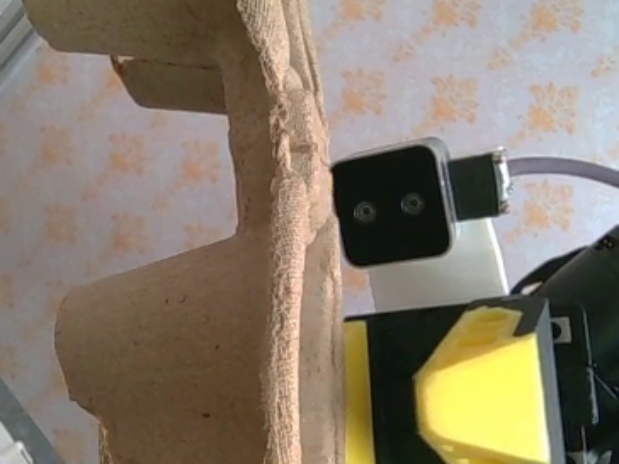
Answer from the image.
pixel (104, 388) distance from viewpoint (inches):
4.5
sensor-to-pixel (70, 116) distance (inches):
31.4
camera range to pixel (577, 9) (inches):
26.2
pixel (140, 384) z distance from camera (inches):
4.3
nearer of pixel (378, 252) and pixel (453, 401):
pixel (453, 401)
